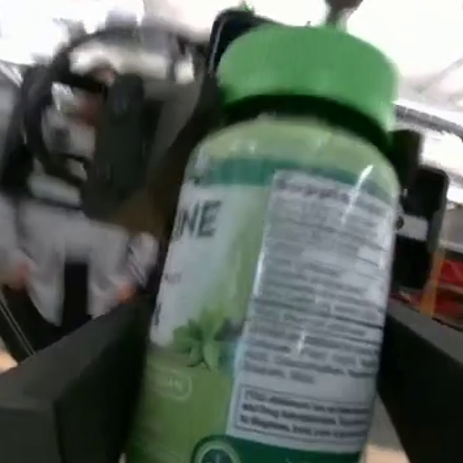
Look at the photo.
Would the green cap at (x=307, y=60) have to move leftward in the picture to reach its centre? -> yes
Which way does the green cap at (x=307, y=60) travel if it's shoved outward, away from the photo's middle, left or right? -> right
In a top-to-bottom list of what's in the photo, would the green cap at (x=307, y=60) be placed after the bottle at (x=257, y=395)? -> no
